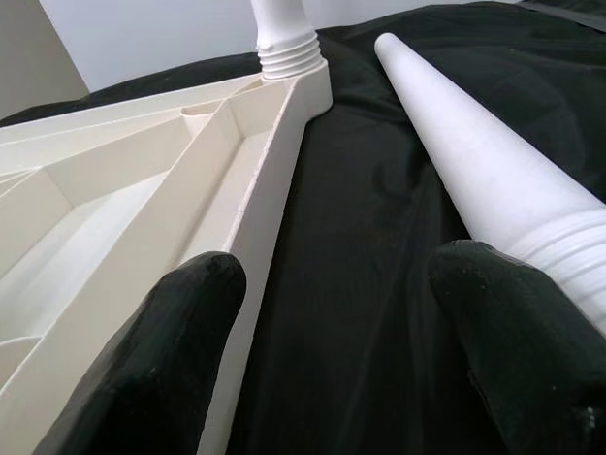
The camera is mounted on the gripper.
**What depth would a depth sensor at the camera report for the point at x=553, y=185 (m)? Answer in JSON.**
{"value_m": 0.122}

**distance camera the point at x=523, y=363
(Unit: m) Answer in JSON.**
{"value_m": 0.063}

**Note to self: check how much farther the point at x=43, y=243 is from the camera than the point at x=516, y=354. (Unit: m) Answer in JSON.**
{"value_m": 0.188}

**What's the distance to the point at x=69, y=222 from the camera position (m)? Answer in JSON.**
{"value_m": 0.267}

**Depth-wise, which is further back, the point at x=207, y=358 or the point at x=23, y=260? Answer in JSON.**
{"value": "point at x=23, y=260"}

**Estimate how far the point at x=207, y=358 lies from the point at x=43, y=243 in the physical scene. (Unit: m) Answer in JSON.**
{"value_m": 0.232}

